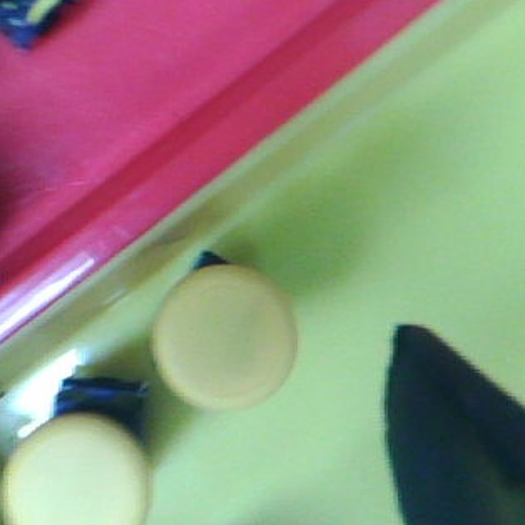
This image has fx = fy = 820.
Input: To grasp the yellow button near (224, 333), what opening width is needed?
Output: 4 centimeters
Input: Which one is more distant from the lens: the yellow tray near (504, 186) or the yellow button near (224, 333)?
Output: the yellow tray
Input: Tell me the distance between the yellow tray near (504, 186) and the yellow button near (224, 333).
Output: 13 centimeters
